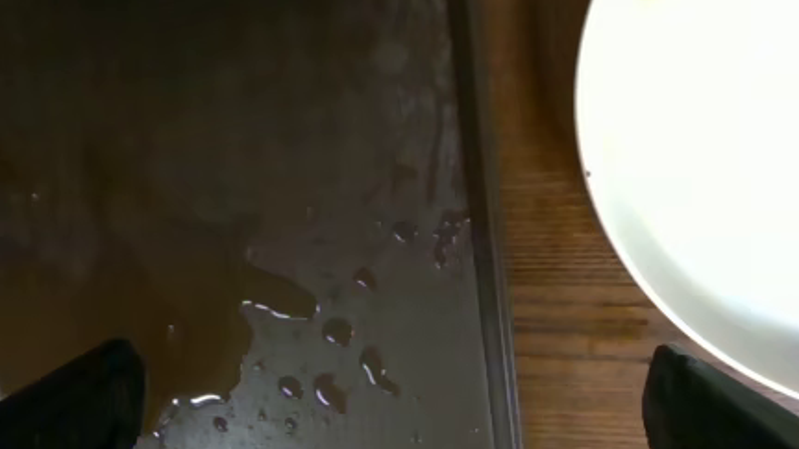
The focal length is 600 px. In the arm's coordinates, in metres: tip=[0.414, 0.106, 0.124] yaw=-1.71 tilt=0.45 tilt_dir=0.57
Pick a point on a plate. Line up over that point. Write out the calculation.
Plate: at (785, 63)
Spot straight below the gripper: (500, 217)
Gap right in the picture ≈ 0.086 m
Gap up in the picture ≈ 0.054 m
Picture right, in the arm's axes = (cos(yaw), sin(yaw)) = (cos(-1.71), sin(-1.71)) = (-0.139, -0.990)
Picture up, in the arm's axes = (-sin(yaw), cos(yaw)) = (0.990, -0.139)
Move = gap right · picture right + gap up · picture up = 0.086 · (-0.139, -0.990) + 0.054 · (0.990, -0.139) = (0.042, -0.093) m
New position = tip + move = (0.414, 0.106) + (0.042, -0.093) = (0.456, 0.013) m
Distance to move = √(0.042² + (-0.093)²) = 0.102 m
Lined up to begin with (within 0.02 m)? 0.102 ≥ 0.02, so no
